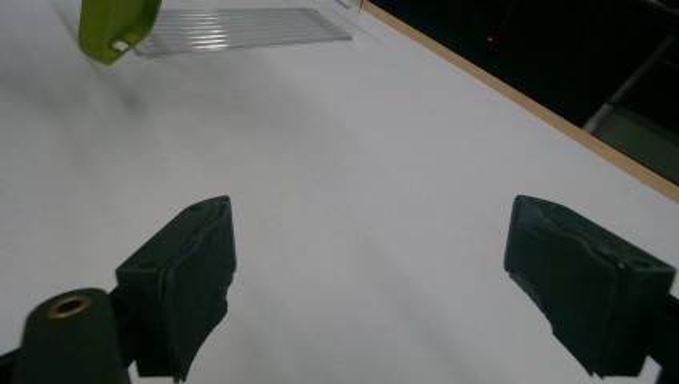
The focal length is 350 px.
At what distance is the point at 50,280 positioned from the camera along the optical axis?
0.502 feet

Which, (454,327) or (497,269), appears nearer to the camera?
(454,327)

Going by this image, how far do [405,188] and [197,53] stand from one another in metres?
0.23

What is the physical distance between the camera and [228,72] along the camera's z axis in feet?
1.02

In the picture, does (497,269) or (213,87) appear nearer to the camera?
(497,269)

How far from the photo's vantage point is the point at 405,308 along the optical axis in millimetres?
187

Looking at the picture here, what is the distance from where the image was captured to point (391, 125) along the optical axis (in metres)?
0.31

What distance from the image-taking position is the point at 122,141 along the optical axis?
222 millimetres

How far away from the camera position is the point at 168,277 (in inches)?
2.38

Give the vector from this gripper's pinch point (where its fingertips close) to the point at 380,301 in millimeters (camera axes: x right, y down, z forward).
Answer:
(13, 52, 73)

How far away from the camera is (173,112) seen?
0.25m

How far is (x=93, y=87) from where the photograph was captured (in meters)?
0.25

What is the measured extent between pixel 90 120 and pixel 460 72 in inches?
15.65

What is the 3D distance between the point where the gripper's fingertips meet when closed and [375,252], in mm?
102

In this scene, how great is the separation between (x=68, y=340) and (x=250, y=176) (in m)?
0.18

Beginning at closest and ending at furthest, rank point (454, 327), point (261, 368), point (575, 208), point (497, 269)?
point (261, 368) < point (454, 327) < point (497, 269) < point (575, 208)

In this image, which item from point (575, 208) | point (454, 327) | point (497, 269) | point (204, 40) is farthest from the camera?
point (204, 40)

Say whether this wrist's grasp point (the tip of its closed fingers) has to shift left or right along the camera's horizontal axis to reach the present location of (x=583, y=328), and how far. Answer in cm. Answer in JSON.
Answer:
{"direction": "right", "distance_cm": 4.2}

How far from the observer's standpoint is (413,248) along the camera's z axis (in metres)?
0.22

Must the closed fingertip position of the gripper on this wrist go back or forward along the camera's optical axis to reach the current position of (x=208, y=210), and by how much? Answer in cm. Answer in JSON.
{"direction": "back", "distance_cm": 2.8}

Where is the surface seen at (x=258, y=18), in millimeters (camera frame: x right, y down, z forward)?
(-94, -203, 407)

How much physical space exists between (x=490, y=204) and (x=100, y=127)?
0.28 m

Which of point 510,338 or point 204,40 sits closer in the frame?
point 510,338

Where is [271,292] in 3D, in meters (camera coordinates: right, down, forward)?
(-0.034, 0.050, 0.175)

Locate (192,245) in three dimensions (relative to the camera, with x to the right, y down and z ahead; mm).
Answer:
(-30, 11, 70)

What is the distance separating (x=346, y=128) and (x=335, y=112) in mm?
23
